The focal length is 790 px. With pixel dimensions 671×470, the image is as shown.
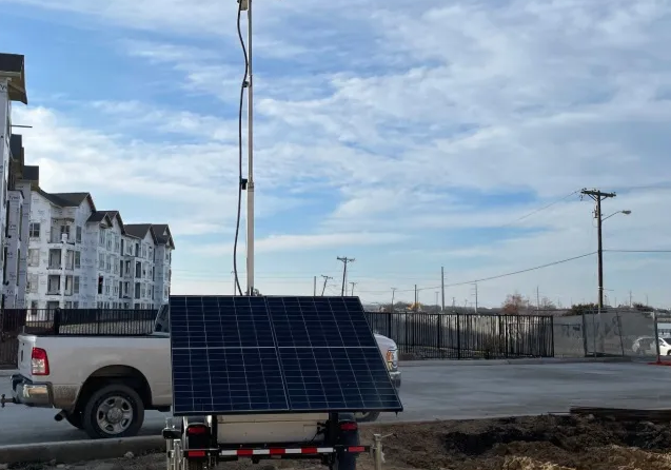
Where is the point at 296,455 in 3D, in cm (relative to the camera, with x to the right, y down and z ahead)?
(-36, 198, 716)

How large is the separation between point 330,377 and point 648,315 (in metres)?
32.6

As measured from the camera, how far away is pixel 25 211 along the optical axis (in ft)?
174

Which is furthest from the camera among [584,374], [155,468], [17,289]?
[17,289]

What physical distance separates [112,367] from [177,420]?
198 centimetres

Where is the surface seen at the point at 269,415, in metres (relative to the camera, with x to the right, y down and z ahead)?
(-0.61, 1.64, 7.20)

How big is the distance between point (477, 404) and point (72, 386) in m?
8.39

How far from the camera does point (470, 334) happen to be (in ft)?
114

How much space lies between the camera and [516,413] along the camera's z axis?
1419 centimetres

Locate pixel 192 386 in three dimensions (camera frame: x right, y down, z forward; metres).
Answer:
(-1.26, 1.33, 6.90)

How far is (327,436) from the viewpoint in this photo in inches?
292

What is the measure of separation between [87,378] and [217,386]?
4502 millimetres

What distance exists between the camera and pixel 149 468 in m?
8.57

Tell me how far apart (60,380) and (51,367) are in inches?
9.2

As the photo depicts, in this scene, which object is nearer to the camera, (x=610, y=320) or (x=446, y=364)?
(x=446, y=364)

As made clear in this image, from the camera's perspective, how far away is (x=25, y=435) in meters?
11.3

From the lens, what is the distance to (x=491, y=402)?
16.5m

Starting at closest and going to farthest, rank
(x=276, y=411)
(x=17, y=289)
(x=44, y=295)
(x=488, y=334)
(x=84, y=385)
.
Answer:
(x=276, y=411)
(x=84, y=385)
(x=488, y=334)
(x=17, y=289)
(x=44, y=295)

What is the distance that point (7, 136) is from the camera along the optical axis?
40.4 m

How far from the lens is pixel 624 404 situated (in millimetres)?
16811

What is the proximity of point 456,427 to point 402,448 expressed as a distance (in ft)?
6.16

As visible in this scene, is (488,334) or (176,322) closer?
(176,322)
